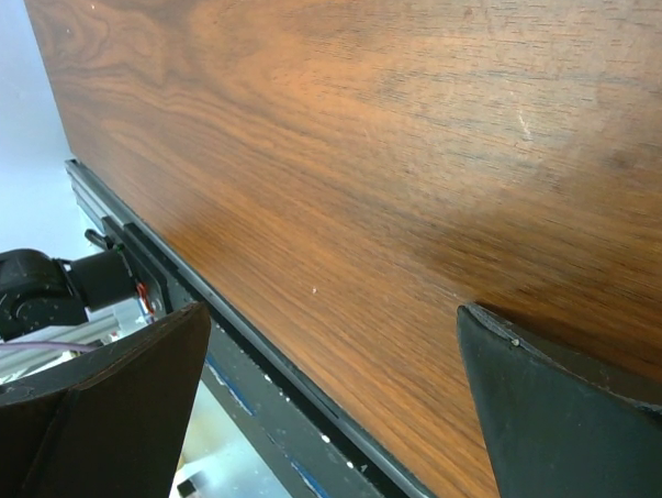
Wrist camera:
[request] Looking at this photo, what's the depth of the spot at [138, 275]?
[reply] The camera is 49.3 centimeters from the spot at [138, 275].
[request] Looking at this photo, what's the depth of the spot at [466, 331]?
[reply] The camera is 14.1 centimeters from the spot at [466, 331].
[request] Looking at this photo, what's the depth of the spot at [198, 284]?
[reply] The camera is 38.4 centimeters from the spot at [198, 284].
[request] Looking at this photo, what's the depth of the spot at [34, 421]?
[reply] The camera is 6.4 centimeters from the spot at [34, 421].
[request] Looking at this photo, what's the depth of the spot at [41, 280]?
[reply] The camera is 43.0 centimeters from the spot at [41, 280].
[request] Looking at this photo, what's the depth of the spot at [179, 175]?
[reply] The camera is 32.3 centimeters from the spot at [179, 175].
